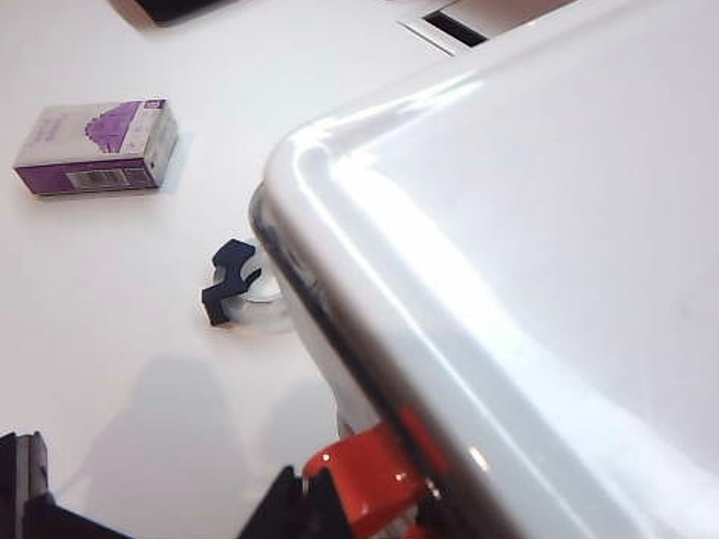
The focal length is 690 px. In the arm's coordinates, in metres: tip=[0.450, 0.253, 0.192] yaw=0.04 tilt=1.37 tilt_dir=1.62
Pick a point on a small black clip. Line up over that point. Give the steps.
Small black clip: at (233, 254)
Where the gripper would land: (308, 500)
Offset right in the picture: about -0.069 m
Offset up in the picture: about 0.183 m
Picture right, in the arm's axes = (cos(yaw), sin(yaw)) = (cos(0.04), sin(0.04)) = (0.999, 0.040)
Picture up, in the arm's axes = (-sin(yaw), cos(yaw)) = (-0.040, 0.999)
Move = offset right * picture right + offset up * picture up = -0.069 * (0.999, 0.040) + 0.183 * (-0.040, 0.999) = (-0.076, 0.180) m
Goal = tip + move = (0.450, 0.253) + (-0.076, 0.180) = (0.374, 0.433) m
Length of the move = sqrt((-0.076)^2 + 0.180^2) = 0.195 m
Lined up to begin with (within 0.02 m)? 0.195 >= 0.02, so no
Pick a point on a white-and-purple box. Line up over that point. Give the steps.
White-and-purple box: at (113, 144)
Where the gripper would land: (308, 500)
Offset right in the picture: about -0.145 m
Offset up in the picture: about 0.260 m
Picture right, in the arm's axes = (cos(yaw), sin(yaw)) = (cos(0.04), sin(0.04)) = (0.999, 0.040)
Picture up, in the arm's axes = (-sin(yaw), cos(yaw)) = (-0.040, 0.999)
Move = offset right * picture right + offset up * picture up = -0.145 * (0.999, 0.040) + 0.260 * (-0.040, 0.999) = (-0.155, 0.254) m
Goal = tip + move = (0.450, 0.253) + (-0.155, 0.254) = (0.295, 0.507) m
Length of the move = sqrt((-0.155)^2 + 0.254^2) = 0.298 m
Lined up to begin with (within 0.02 m)? 0.298 >= 0.02, so no
